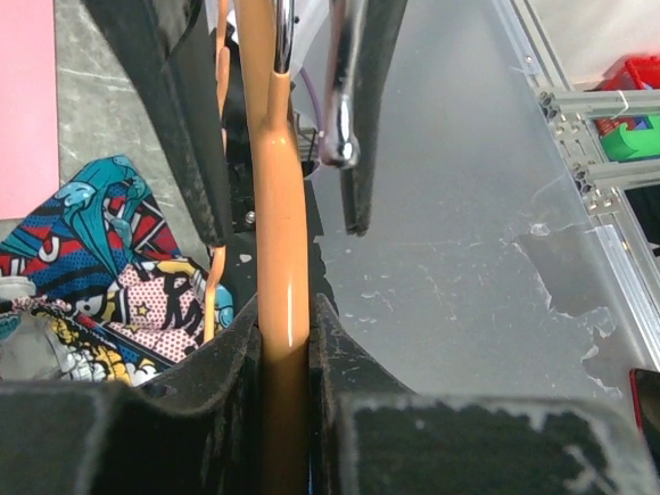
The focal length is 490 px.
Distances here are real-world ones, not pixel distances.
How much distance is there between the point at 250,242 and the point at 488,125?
14.71 inches

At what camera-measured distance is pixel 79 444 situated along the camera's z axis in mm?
32

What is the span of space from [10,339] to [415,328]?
0.370 m

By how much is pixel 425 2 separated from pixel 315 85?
261mm

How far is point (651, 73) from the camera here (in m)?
1.860

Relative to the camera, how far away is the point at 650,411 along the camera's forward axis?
1.872 feet

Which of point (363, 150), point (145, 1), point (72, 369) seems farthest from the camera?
point (72, 369)

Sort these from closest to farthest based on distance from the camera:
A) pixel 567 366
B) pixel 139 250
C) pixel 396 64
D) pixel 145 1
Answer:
pixel 145 1, pixel 139 250, pixel 567 366, pixel 396 64

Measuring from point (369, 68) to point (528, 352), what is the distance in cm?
52.9

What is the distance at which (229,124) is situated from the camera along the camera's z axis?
41.4 centimetres

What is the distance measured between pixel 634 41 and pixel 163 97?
2057mm

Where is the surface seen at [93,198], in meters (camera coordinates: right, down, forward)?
(-0.217, -0.045, 0.444)

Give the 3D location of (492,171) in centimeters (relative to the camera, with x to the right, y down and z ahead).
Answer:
(20.8, -9.8, 63.5)

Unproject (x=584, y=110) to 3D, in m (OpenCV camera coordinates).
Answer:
(0.370, -0.199, 0.721)

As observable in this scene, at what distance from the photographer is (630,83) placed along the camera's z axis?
1.867 meters

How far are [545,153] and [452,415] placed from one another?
72.0cm

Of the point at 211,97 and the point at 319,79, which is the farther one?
the point at 319,79

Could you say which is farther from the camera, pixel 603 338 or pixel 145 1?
pixel 603 338

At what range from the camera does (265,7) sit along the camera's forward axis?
4.57 inches

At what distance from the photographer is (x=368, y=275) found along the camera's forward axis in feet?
1.714

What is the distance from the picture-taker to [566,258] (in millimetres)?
623

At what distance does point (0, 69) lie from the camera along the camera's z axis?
1.562 feet

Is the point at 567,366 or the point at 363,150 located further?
the point at 567,366
